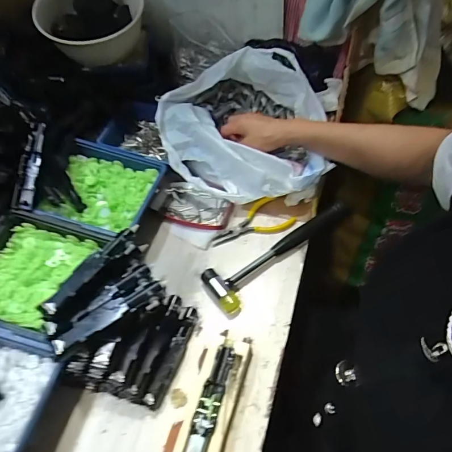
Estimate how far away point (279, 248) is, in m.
0.478
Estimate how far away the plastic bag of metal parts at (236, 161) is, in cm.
54.5
